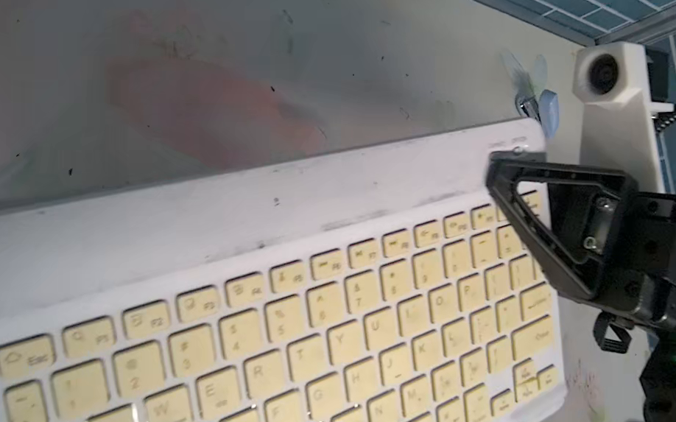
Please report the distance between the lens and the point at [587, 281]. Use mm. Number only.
237
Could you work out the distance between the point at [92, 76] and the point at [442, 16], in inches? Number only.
14.9
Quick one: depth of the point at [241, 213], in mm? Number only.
202
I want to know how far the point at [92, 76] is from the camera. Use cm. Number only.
33.8
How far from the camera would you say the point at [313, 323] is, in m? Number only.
0.222
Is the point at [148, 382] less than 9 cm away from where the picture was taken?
No
